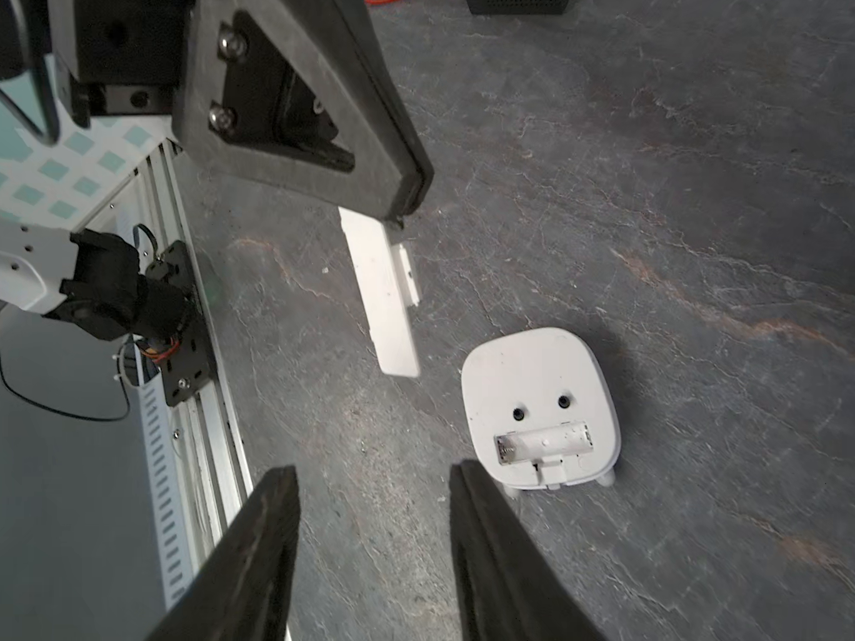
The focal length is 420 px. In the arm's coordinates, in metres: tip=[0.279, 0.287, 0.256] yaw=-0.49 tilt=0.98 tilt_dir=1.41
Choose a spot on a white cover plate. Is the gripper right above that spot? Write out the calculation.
White cover plate: at (384, 292)
Where the gripper would land: (526, 481)
Offset right in the image ≈ -0.001 m
Offset up in the image ≈ 0.049 m
Image right, in the arm's axes = (cos(yaw), sin(yaw)) = (cos(-0.49), sin(-0.49)) = (0.882, -0.471)
Image up, in the arm's axes = (-sin(yaw), cos(yaw)) = (0.471, 0.882)
Move = offset right * image right + offset up * image up = -0.001 * (0.882, -0.471) + 0.049 * (0.471, 0.882) = (0.022, 0.044) m
Goal = tip + move = (0.279, 0.287) + (0.022, 0.044) = (0.301, 0.331) m
Distance to move = sqrt(0.022^2 + 0.044^2) = 0.049 m
Lined up (within 0.02 m)? 0.049 >= 0.02, so no
